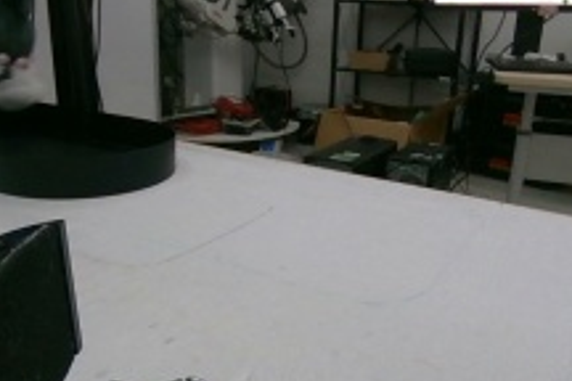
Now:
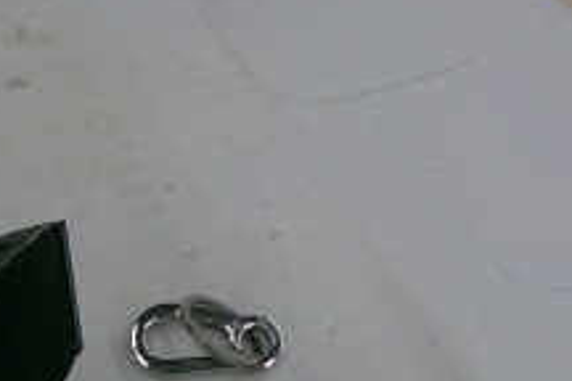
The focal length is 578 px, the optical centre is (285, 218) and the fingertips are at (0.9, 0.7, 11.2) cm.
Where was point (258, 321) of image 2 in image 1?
out of view
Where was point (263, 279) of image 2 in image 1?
[174, 367]
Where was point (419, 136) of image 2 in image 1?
[256, 255]
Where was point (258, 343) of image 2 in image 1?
out of view
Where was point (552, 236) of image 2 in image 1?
[385, 275]
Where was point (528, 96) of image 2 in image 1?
[324, 214]
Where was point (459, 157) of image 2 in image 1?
[293, 257]
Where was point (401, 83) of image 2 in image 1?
[226, 233]
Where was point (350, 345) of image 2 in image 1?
[271, 379]
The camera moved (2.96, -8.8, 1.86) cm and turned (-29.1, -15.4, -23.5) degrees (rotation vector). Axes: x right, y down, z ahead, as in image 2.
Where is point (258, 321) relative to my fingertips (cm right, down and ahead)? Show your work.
Same point in image 1: out of view, so can't triangulate
Depth: about 18.9 cm
Right of the camera = (x - centre x) * depth / focal length = (258 - 285) * 18.9 / 578 = -0.9 cm
Down from the camera = (y - centre y) * depth / focal length = (321 - 218) * 18.9 / 578 = 3.4 cm
From the fingertips = (right, down, depth) - fingertips = (-0.9, 3.4, 18.9) - (0.9, 0.7, 11.2) = (-1.8, 2.7, 7.7) cm
Between the fingers? no
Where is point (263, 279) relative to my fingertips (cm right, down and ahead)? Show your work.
Same point in image 1: (174, 367)
Lens distortion: small
Without the rotation = (174, 367) rotated by (29.1, 15.4, 23.5) degrees = (341, 49)
Disparity in y = 49 - 279 = -230 px
Pixels from centre = 49 - 218 = -169 px
Depth = (focal length * move down - pixels from centre * move ahead) / disparity = (578 * (-8.8) - (-169) * 1.86) / (-230) = (-5086.4 - (-314.34)) / (-230) = -4772.06 / (-230) = 20.7 cm
Right of the camera = (x - centre x) * depth / focal length = (263 - 285) * 20.7 / 578 = -0.8 cm
Down from the camera = (y - centre y) * depth / focal length = (279 - 218) * 20.7 / 578 = 2.2 cm
From the fingertips = (right, down, depth) - fingertips = (-0.8, 2.2, 20.7) - (0.9, 0.7, 11.2) = (-1.7, 1.5, 9.5) cm
Between the fingers? no
